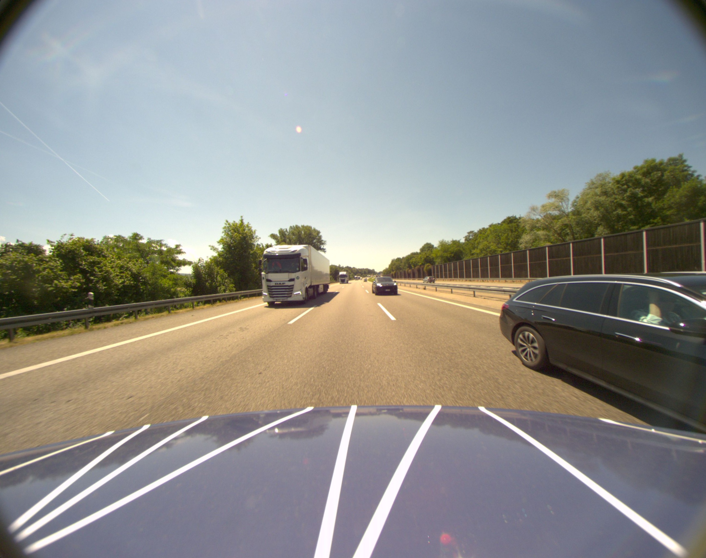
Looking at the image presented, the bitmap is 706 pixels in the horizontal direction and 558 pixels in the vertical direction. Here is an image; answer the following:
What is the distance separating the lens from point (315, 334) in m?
7.45

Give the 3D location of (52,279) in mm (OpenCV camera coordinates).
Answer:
(-13081, -99, 10729)

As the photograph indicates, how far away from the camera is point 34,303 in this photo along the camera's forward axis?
409 inches

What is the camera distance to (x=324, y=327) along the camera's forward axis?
8647mm

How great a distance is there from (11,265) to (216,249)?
19.6 metres

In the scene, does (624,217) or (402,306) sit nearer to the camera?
(402,306)

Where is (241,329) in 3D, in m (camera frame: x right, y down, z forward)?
(-3.93, 1.67, 8.62)

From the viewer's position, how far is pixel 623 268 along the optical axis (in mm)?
26018

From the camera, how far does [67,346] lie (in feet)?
23.1

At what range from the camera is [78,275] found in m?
12.6

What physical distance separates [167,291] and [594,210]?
57.8 metres

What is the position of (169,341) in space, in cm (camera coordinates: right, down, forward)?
(-538, 174, 720)

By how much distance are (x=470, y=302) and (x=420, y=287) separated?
28.4 m

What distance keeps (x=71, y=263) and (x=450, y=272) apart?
75.3m

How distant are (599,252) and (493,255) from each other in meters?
21.8

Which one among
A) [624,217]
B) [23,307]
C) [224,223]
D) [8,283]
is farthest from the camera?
[624,217]

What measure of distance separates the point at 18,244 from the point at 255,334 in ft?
44.6

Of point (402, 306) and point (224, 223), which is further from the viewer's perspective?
point (224, 223)

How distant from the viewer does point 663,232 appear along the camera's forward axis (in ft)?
73.6

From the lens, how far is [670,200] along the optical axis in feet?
105

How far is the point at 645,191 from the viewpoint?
3719 centimetres

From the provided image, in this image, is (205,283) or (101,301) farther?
(205,283)

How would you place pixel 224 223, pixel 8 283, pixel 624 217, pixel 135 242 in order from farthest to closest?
pixel 624 217, pixel 224 223, pixel 135 242, pixel 8 283
